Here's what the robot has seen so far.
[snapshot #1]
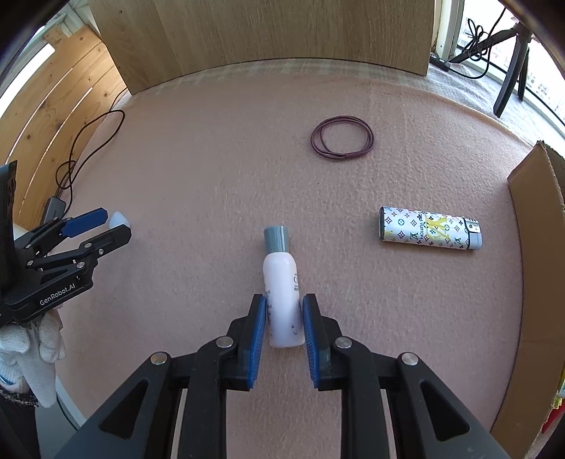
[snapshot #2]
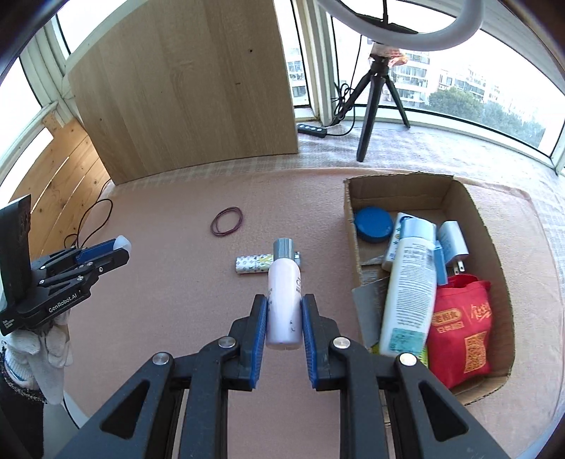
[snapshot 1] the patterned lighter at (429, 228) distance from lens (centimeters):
11.6
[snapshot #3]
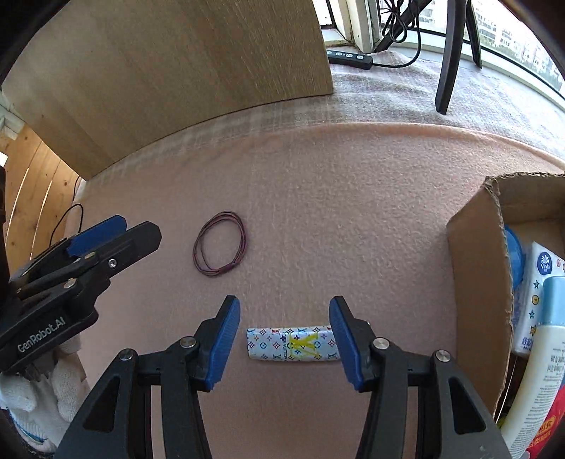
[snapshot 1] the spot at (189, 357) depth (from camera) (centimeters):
7.6
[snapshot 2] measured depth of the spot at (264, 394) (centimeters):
19.4
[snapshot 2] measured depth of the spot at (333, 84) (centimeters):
33.8
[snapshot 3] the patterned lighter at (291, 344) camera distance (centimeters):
12.6
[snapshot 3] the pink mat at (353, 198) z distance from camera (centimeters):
14.7
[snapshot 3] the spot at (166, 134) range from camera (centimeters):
24.4
